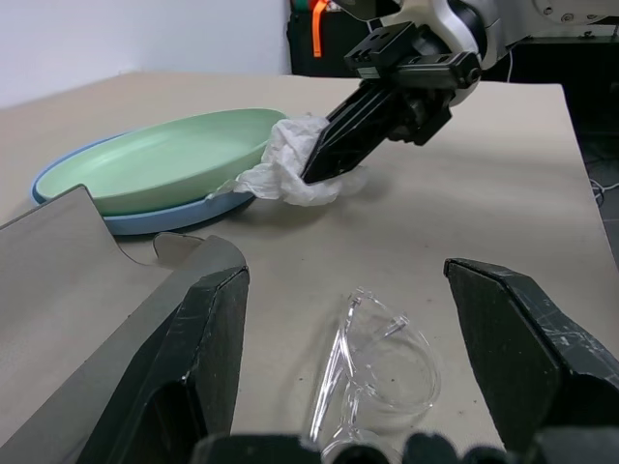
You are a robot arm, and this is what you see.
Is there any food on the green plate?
No, it looks empty.
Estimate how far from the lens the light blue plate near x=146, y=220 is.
approx. 9.7 inches
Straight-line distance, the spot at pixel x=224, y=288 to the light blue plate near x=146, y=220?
approx. 7.3 inches
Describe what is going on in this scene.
A robot arm with a black gripper is holding a crumpled white tissue or cloth beside a green plate stacked on a blue one. Nearer the camera, a clear plastic object lies on the pale table between two dark gripper fingers. A grey, flat-sided object is at the left.
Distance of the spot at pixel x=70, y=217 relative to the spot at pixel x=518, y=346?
approx. 8.9 inches
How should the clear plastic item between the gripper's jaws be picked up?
Close the jaws gently around it, since it looks thin and could crack or slip.
